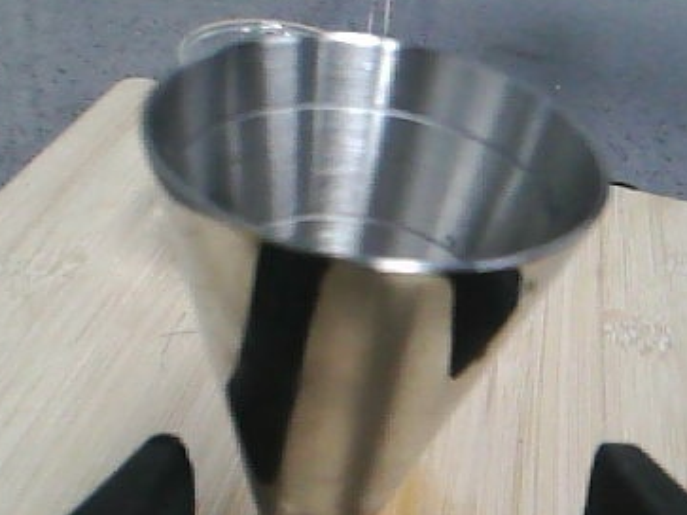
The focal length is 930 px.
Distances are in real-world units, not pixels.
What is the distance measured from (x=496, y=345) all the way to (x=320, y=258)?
2.5cm

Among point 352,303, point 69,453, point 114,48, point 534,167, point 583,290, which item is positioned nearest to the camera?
point 352,303

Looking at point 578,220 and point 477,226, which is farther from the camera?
point 477,226

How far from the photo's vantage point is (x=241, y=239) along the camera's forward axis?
81 mm

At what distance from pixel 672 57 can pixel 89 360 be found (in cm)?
38.2

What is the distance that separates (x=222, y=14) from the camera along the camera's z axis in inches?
18.02

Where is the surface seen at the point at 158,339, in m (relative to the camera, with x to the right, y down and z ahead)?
(-0.046, 0.020, 0.237)

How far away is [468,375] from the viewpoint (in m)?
0.095

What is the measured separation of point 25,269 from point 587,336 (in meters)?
0.153

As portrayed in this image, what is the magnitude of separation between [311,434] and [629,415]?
0.159 m

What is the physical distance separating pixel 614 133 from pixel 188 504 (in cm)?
34.1

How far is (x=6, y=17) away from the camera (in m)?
0.420

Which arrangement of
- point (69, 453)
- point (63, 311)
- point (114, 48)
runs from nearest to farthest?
point (69, 453), point (63, 311), point (114, 48)

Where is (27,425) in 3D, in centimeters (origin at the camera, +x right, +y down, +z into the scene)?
(-6.9, 3.6, 21.0)

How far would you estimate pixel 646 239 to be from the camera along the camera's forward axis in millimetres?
304

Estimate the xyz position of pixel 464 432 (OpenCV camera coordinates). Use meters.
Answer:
(0.029, 0.042, 0.224)

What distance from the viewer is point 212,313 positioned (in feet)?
0.301

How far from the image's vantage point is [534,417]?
0.231 m

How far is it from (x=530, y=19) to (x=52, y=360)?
0.367 m

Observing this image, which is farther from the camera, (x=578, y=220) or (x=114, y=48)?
(x=114, y=48)

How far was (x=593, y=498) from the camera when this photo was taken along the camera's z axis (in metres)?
0.111

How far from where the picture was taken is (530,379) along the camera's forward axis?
0.793 ft

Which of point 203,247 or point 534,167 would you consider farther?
point 534,167
